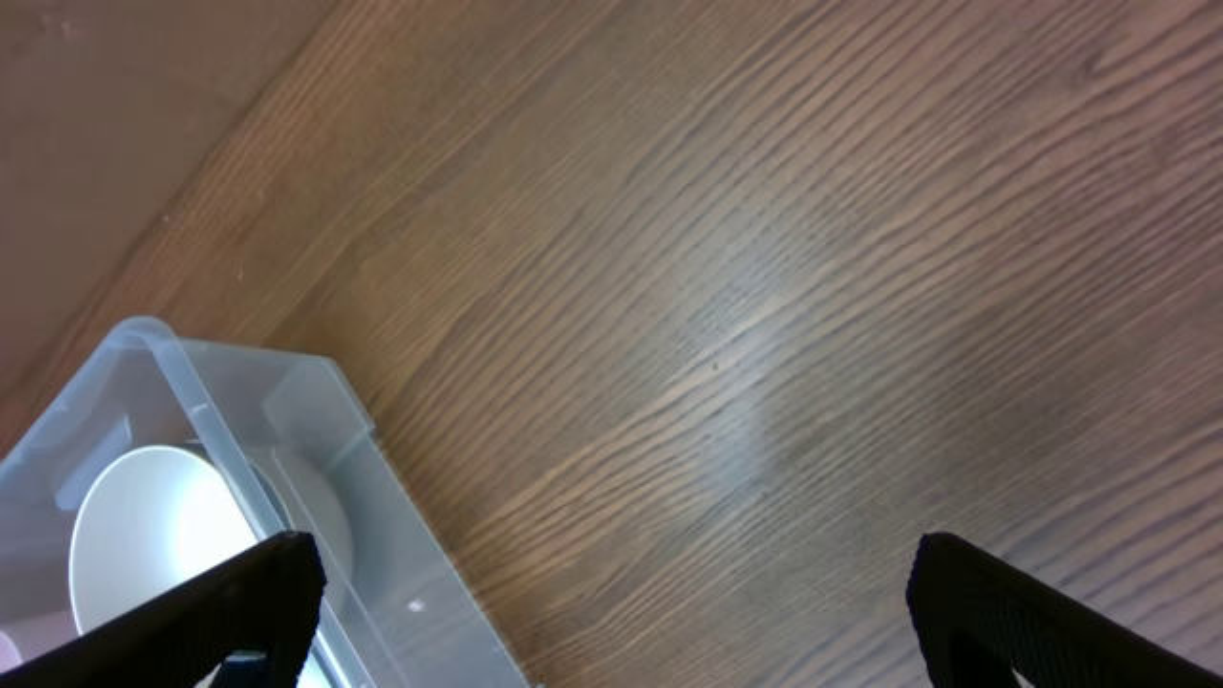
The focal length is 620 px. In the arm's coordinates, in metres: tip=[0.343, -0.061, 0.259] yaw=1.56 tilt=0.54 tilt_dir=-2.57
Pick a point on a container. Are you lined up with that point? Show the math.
Container: at (260, 408)
Spot straight below the gripper: (759, 411)
Offset right in the image ≈ -0.292 m
Offset up in the image ≈ -0.002 m
Image right, in the arm's axes = (cos(yaw), sin(yaw)) = (cos(1.56), sin(1.56)) = (0.011, 1.000)
Image up, in the arm's axes = (-sin(yaw), cos(yaw)) = (-1.000, 0.011)
Move = offset right × image right + offset up × image up = -0.292 × (0.011, 1.000) + (-0.002) × (-1.000, 0.011) = (-0.001, -0.292) m
New position = tip + move = (0.343, -0.061) + (-0.001, -0.292) = (0.342, -0.353) m
Length of the move = √((-0.001)² + (-0.292)²) = 0.292 m
Lined up (within 0.02 m)? 0.292 ≥ 0.02, so no
